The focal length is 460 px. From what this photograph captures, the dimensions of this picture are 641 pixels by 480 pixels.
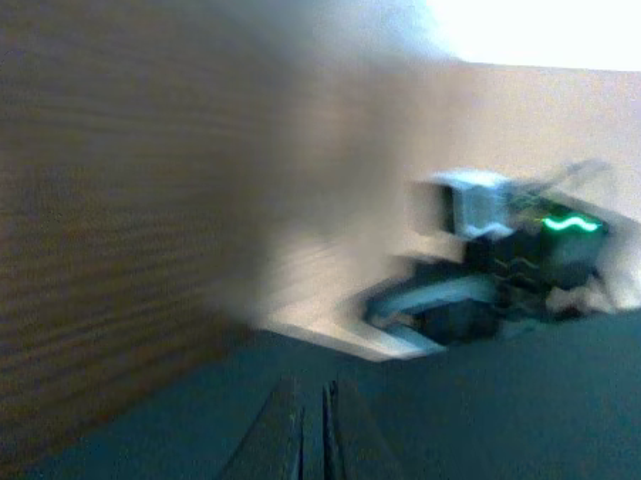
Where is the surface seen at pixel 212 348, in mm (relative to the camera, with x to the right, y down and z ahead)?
(-59, 59, 252)

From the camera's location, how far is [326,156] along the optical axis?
0.336 metres

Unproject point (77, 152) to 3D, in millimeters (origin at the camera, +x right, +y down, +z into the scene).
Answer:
(-81, -29, 152)

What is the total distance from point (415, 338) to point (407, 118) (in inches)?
11.83

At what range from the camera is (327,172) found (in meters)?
0.342

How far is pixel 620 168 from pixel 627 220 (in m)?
0.092

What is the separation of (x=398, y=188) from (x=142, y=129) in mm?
393

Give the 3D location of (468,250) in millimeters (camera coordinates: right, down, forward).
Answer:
(97, 7, 305)

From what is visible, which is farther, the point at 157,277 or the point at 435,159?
the point at 435,159

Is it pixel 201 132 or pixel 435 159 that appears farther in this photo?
pixel 435 159

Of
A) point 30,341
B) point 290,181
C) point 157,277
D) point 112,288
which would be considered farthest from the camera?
point 290,181

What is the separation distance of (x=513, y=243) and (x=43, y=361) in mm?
276

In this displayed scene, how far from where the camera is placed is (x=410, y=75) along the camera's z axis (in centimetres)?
48.7

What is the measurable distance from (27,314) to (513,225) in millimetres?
278

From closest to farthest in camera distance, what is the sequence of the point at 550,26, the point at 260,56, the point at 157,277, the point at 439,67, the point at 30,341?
the point at 30,341, the point at 157,277, the point at 260,56, the point at 439,67, the point at 550,26

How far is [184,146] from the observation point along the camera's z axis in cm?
19.8

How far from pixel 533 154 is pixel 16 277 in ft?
2.873

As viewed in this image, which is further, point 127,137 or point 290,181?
point 290,181

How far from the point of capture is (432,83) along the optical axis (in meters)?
0.578

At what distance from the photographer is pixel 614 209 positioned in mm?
806

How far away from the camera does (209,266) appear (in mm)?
233

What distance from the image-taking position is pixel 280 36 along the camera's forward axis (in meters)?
0.248

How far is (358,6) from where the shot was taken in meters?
0.332
